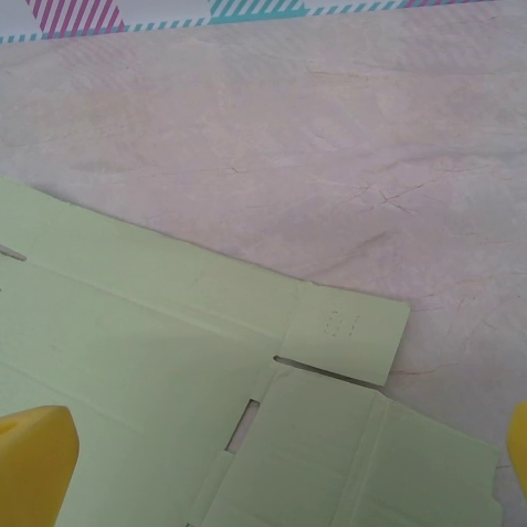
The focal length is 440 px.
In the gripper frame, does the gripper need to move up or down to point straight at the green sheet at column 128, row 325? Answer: You'd move down.
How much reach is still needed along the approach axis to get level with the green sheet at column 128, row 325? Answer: The green sheet at column 128, row 325 is 9.1 cm ahead.
